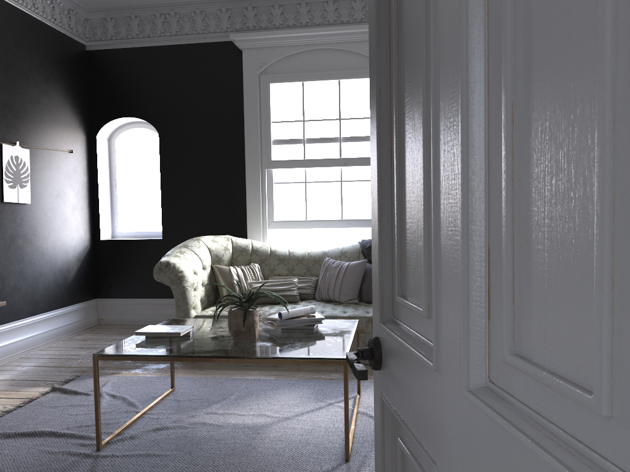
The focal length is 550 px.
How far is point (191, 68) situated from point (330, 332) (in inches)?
175

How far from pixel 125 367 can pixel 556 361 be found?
4.85m

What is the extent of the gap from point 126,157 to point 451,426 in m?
7.08

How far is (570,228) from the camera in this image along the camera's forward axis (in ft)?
1.79

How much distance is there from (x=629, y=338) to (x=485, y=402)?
10.9 inches

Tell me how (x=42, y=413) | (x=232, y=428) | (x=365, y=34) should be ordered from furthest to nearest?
(x=365, y=34) > (x=42, y=413) > (x=232, y=428)

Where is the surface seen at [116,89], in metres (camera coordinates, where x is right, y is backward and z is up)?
(-2.48, -6.82, 1.97)

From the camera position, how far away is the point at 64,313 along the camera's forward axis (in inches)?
248

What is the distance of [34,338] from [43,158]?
1946 millimetres

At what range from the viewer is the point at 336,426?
3.40 m

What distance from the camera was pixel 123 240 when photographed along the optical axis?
692cm

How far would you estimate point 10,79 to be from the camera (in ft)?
17.9

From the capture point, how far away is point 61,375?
469 centimetres

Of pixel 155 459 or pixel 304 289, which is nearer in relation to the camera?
pixel 155 459

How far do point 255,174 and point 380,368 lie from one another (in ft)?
17.8

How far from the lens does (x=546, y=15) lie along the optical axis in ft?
1.90

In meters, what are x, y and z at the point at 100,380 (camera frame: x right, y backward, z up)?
(-1.77, -4.50, -1.10)

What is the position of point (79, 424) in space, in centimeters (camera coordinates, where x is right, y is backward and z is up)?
(-152, -353, -115)

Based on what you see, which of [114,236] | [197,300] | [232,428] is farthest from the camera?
[114,236]

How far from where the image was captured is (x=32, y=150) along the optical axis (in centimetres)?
579

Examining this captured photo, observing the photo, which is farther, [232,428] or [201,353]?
[232,428]

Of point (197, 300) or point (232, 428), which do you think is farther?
point (197, 300)

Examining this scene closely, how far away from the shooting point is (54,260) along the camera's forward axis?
6149 millimetres
